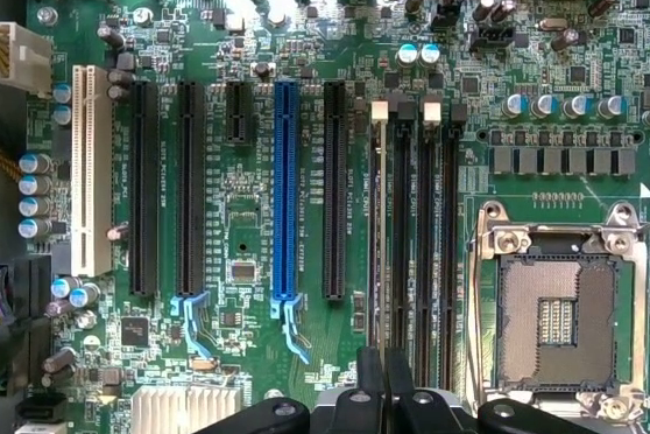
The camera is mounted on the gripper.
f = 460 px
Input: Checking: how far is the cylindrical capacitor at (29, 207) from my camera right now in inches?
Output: Roughly 7.5 inches from the viewpoint.
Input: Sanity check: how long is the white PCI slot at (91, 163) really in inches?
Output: around 3.4 inches
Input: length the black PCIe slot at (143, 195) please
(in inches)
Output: It comes to about 3.5 inches.
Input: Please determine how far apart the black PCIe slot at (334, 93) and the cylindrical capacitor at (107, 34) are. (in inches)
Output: About 3.8 inches.
